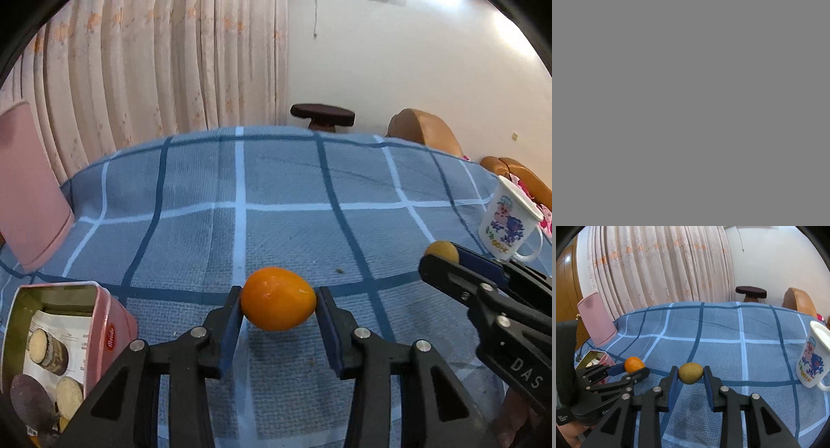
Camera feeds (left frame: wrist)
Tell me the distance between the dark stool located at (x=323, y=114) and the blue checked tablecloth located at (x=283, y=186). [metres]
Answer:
The dark stool located at (x=323, y=114) and the blue checked tablecloth located at (x=283, y=186) sit about 1.766 meters from each other.
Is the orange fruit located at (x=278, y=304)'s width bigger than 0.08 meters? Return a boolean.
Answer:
False
